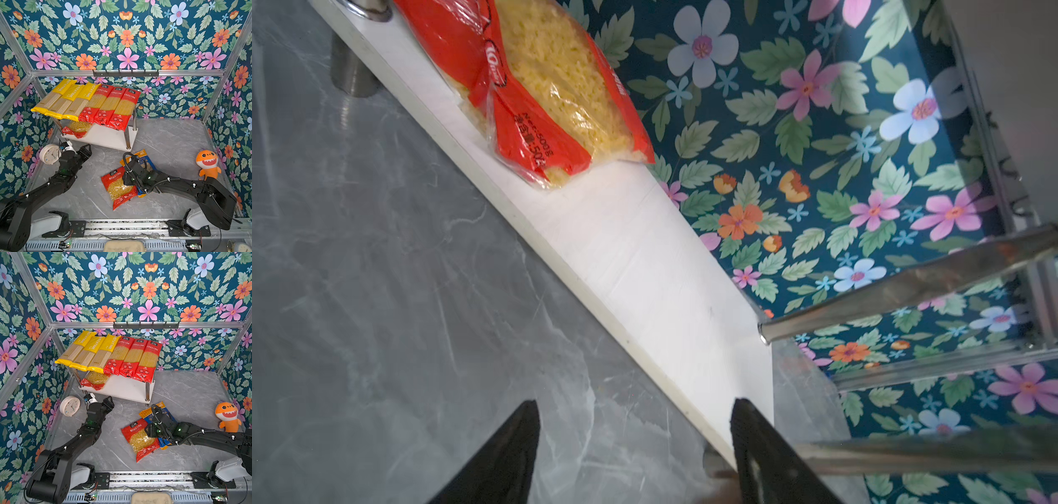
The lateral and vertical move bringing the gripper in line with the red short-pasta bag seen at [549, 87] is 2.4 inches left and 3.9 inches up.
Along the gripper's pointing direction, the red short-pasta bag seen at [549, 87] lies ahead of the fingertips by 6.6 inches.
